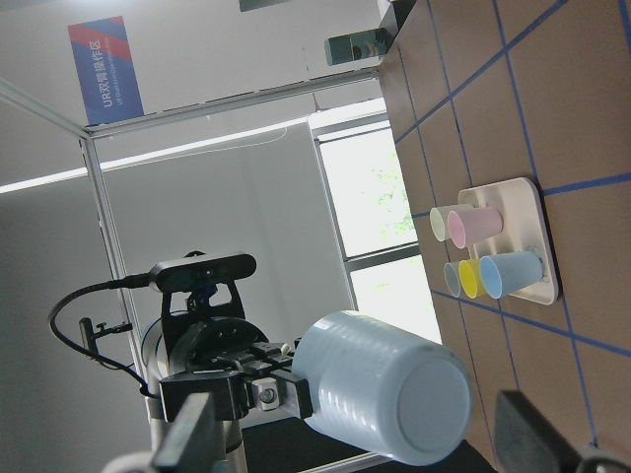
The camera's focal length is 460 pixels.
Teleop here, how wide is the cup located at column 509, row 273 so I can set the jaws? Tell me briefly. The cup located at column 509, row 273 measures 64 mm across.
The cup located at column 509, row 273 — depth? Tell me briefly. Looking through the camera, the cup located at column 509, row 273 is about 775 mm away.
